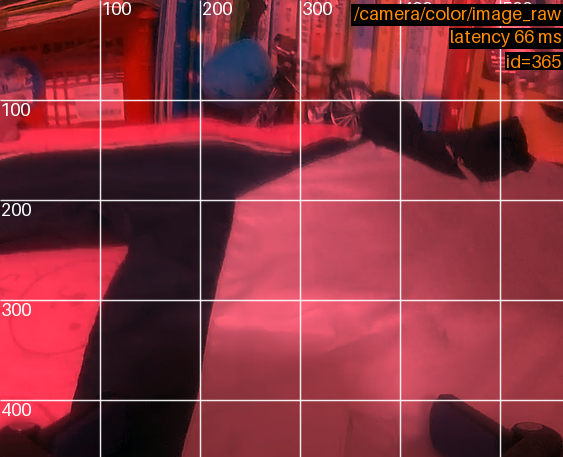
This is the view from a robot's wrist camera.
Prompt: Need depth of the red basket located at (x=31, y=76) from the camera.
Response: 46.7 cm

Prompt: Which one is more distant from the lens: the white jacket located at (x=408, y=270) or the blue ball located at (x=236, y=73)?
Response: The blue ball

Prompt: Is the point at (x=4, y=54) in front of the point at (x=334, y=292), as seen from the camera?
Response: No

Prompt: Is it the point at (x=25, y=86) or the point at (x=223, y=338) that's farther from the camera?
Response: The point at (x=25, y=86)

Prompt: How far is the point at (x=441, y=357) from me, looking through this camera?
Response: 16.1 cm

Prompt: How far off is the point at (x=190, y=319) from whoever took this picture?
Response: 17.6 cm

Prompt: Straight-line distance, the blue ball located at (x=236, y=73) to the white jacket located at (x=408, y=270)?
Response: 30.9 cm

